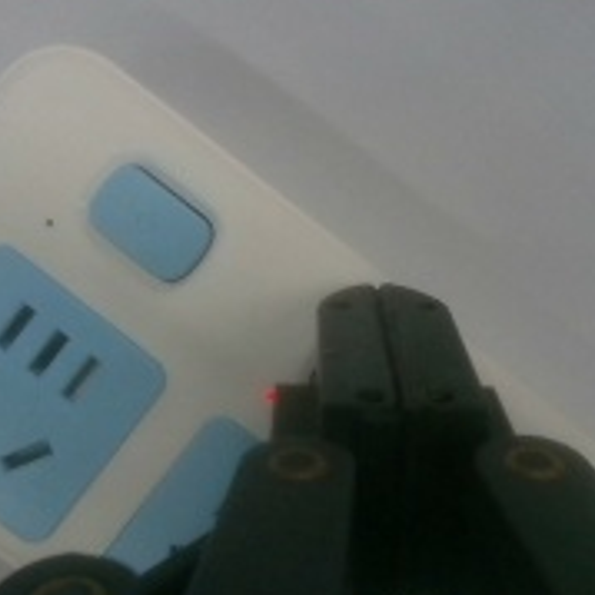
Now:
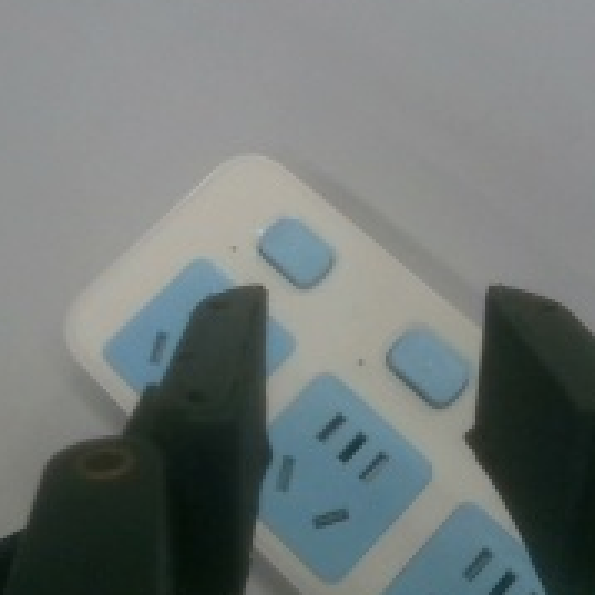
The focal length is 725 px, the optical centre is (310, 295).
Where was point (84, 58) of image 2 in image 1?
out of view
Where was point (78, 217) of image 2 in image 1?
out of view
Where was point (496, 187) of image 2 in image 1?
[469, 27]
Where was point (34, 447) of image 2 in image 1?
out of view
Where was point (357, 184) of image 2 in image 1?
[253, 39]
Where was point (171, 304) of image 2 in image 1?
out of view
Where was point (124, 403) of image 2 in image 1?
out of view
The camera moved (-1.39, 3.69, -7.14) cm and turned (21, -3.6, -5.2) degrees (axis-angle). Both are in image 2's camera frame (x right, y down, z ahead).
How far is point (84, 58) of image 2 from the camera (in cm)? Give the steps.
Match in image 1: out of view, so can't triangulate
Estimated depth ~ 23.9 cm
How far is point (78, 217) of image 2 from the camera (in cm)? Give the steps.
Match in image 1: out of view, so can't triangulate
Estimated depth ~ 21.7 cm
